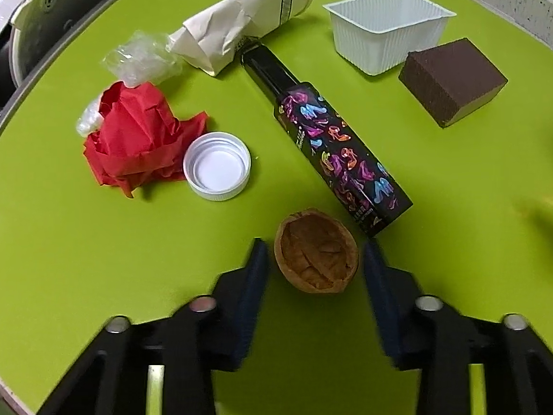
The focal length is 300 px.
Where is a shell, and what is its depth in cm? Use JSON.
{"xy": [316, 259], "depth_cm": 11.9}
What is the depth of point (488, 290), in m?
0.132
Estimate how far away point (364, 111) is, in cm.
17.1
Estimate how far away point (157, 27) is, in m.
0.185
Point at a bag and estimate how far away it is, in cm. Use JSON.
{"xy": [250, 17], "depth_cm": 14.3}
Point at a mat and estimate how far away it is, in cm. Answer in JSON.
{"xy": [73, 259], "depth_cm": 10.6}
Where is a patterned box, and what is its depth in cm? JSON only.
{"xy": [336, 153], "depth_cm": 13.0}
